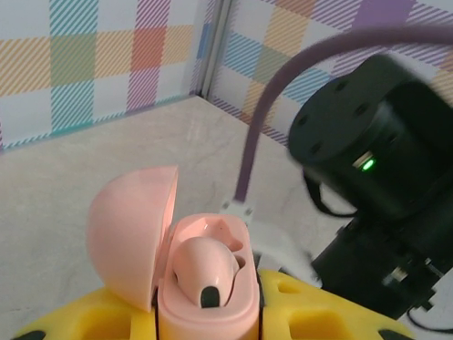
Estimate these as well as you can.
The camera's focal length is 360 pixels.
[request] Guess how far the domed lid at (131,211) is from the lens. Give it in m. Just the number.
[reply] 0.066
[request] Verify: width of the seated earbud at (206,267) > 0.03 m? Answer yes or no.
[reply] no
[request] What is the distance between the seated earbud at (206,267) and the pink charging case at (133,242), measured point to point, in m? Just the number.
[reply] 0.014
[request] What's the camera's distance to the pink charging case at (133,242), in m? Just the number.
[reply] 0.062
